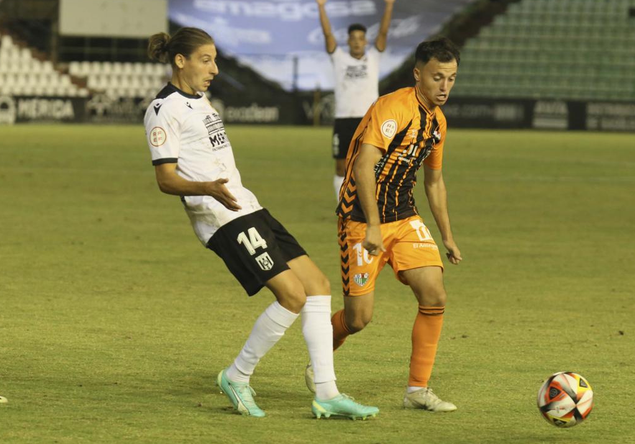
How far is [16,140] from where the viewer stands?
56741 millimetres

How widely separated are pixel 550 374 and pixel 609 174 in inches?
1229

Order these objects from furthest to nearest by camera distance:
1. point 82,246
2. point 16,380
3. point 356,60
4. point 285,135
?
1. point 285,135
2. point 356,60
3. point 82,246
4. point 16,380

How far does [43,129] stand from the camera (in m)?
68.2

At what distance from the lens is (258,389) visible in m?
12.6

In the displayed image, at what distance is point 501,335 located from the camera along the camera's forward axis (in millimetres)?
15745

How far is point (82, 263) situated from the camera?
70.5ft

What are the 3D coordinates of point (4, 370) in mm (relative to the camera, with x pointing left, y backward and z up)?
(1644, -13072, -781)

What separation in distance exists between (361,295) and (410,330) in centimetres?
376

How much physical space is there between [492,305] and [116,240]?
749 cm

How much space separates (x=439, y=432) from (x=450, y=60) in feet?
6.73

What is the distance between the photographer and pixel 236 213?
11328 millimetres

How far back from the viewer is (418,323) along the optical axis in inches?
479

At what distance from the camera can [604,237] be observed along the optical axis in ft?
88.3

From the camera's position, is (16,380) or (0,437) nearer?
(0,437)

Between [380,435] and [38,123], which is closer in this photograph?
[380,435]

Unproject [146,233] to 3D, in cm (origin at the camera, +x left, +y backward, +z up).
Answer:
(180, -2609, -12)

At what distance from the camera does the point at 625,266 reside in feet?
73.8

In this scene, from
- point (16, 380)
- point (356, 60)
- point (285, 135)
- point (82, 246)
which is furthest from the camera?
point (285, 135)

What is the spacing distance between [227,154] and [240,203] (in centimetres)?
31

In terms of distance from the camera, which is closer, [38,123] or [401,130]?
[401,130]

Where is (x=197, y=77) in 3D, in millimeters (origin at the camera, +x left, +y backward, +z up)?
(552, -11466, 665)

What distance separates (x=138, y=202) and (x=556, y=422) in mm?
21764
